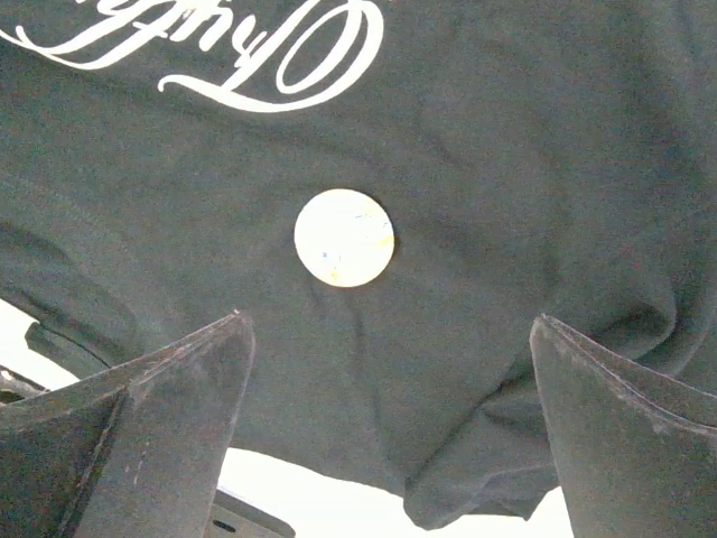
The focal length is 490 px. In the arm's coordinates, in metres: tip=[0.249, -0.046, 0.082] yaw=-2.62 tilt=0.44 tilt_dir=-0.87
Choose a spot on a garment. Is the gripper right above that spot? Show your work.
Garment: at (546, 126)
Going straight down, the gripper lands at: (410, 235)
Offset right in the image: about 0.055 m
Offset up in the image: about 0.049 m
Image right, in the arm's axes = (cos(yaw), sin(yaw)) = (cos(-2.62), sin(-2.62)) = (-0.867, -0.498)
Image up, in the arm's axes = (-sin(yaw), cos(yaw)) = (0.498, -0.867)
Move = offset right * image right + offset up * image up = 0.055 * (-0.867, -0.498) + 0.049 * (0.498, -0.867) = (-0.023, -0.070) m
Goal = tip + move = (0.249, -0.046) + (-0.023, -0.070) = (0.226, -0.116) m
Length of the move = sqrt((-0.023)^2 + (-0.070)^2) = 0.074 m
Lined up (within 0.02 m)? 0.074 >= 0.02, so no
